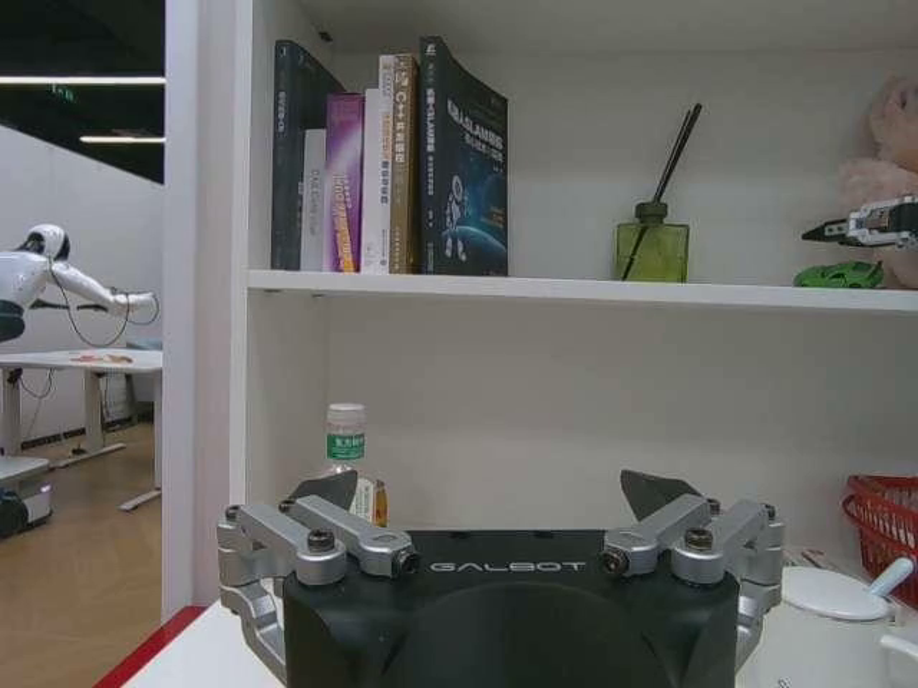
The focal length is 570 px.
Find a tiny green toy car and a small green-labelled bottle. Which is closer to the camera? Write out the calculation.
Tiny green toy car: pixel (846, 275), depth ~ 58.8 cm
Small green-labelled bottle: pixel (651, 247), depth ~ 72.8 cm
Compare the depths: 58.8 < 72.8
Closer: tiny green toy car
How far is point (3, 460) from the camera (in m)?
2.705
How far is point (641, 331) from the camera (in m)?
0.771
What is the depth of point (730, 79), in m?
0.738
